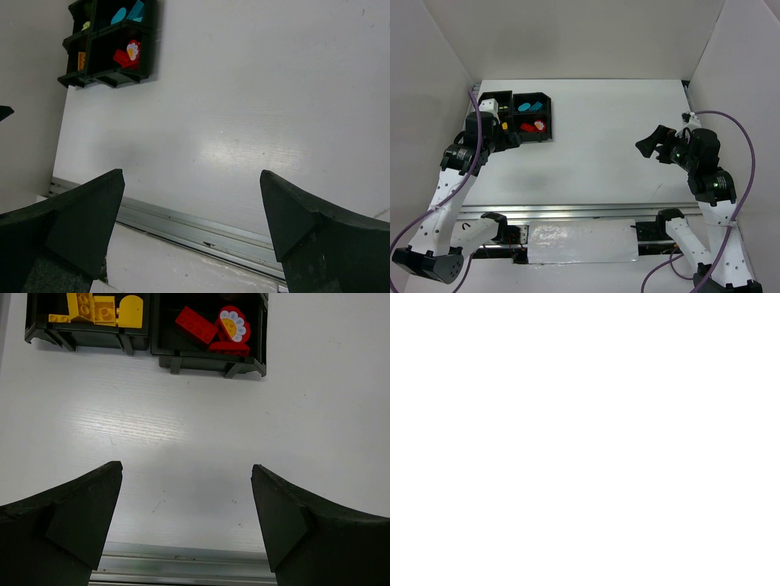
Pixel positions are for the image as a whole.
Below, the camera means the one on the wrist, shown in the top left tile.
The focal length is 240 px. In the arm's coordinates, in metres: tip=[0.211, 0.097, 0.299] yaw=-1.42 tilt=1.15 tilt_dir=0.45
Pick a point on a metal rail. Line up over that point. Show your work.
Metal rail: pixel (201, 235)
Going straight down, the gripper lands at: (294, 185)
Gap right in the image: about -0.181 m
Gap up in the image: about -0.096 m
Image right, in the arm's axes = (cos(yaw), sin(yaw)) = (cos(-1.42), sin(-1.42)) = (0.150, -0.989)
Image up, in the arm's axes = (-sin(yaw), cos(yaw)) = (0.989, 0.150)
Move = gap right * image right + gap up * image up = -0.181 * (0.150, -0.989) + (-0.096) * (0.989, 0.150) = (-0.122, 0.165) m
New position = tip + move = (0.211, 0.097) + (-0.122, 0.165) = (0.089, 0.262) m
Length of the move = sqrt((-0.122)^2 + 0.165^2) = 0.205 m
Lined up to begin with (within 0.02 m)? 0.205 >= 0.02, so no
